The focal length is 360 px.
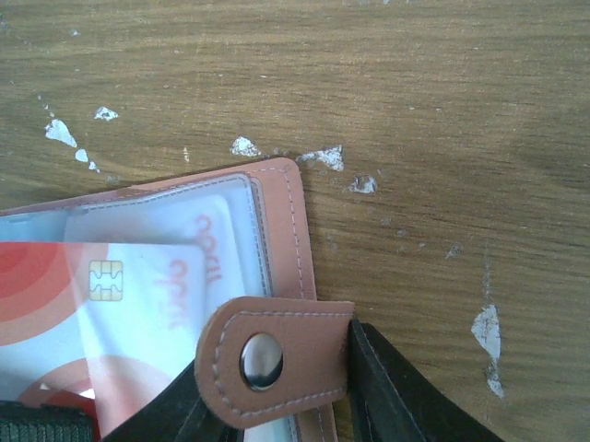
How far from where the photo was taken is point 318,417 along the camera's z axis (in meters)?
0.10

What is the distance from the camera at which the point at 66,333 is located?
97 mm

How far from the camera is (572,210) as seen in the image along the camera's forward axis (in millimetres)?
84

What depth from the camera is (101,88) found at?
11.5 cm

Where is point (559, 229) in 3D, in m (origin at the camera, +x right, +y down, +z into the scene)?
(0.062, 0.002, 0.085)

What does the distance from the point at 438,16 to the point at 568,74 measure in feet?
0.11

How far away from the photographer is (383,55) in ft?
0.31

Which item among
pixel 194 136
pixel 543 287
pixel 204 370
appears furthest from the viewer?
pixel 194 136

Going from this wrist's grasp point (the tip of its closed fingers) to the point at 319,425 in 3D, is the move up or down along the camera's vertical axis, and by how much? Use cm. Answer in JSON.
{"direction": "down", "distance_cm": 2.2}

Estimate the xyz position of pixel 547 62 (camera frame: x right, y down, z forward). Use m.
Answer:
(0.059, -0.038, 0.084)

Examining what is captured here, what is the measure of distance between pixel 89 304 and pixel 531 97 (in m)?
0.12

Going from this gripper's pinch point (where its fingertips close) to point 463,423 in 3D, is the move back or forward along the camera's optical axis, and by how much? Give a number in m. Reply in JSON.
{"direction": "back", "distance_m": 0.044}

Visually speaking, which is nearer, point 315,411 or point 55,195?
point 315,411

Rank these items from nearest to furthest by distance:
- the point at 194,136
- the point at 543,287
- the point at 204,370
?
the point at 204,370
the point at 543,287
the point at 194,136

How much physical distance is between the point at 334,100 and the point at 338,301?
2.14 inches

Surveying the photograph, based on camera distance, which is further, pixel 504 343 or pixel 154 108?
pixel 154 108

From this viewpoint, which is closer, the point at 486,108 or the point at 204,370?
the point at 204,370

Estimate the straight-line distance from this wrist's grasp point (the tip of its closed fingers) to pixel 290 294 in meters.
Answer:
0.01

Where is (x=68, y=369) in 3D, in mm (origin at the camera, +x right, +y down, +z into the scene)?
(-63, 40, 98)

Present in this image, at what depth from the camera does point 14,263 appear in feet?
0.31

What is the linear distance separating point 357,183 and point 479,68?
4.1cm

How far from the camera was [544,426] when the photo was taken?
3.41 inches

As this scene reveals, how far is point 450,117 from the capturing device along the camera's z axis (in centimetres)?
9.0

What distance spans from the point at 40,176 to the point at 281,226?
0.290ft

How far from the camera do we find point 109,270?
0.324ft

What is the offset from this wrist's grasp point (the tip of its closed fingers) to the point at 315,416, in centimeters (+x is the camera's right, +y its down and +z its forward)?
(0.5, 2.0, 0.1)

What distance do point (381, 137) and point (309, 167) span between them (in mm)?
20
